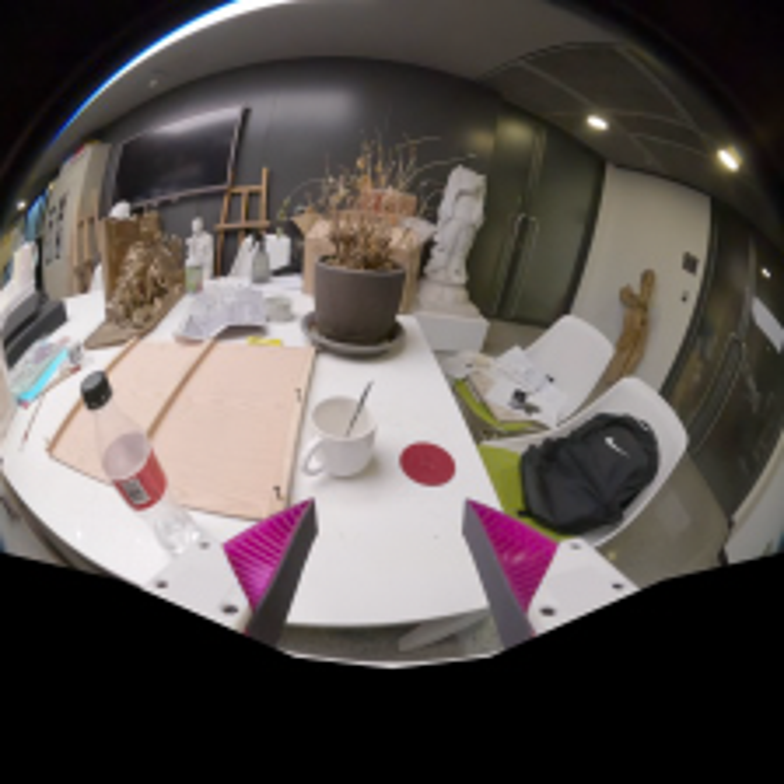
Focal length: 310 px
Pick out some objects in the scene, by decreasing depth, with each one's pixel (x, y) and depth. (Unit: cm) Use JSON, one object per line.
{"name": "wooden sculpture", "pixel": [628, 355], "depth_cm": 247.4}
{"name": "wooden easel", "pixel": [222, 229], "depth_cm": 207.7}
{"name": "white statue", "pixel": [460, 215], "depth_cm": 203.9}
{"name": "white statue", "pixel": [201, 246], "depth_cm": 190.8}
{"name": "white chair", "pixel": [572, 355], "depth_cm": 119.3}
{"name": "plastic bottle", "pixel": [260, 267], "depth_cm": 106.3}
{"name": "cardboard box", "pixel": [407, 250], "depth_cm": 85.9}
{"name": "black backpack", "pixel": [582, 481], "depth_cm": 70.3}
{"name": "gray plant pot", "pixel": [351, 306], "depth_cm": 65.2}
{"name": "red round coaster", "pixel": [425, 463], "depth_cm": 47.5}
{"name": "wooden board", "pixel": [222, 421], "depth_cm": 46.5}
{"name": "white mug", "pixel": [344, 446], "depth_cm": 37.8}

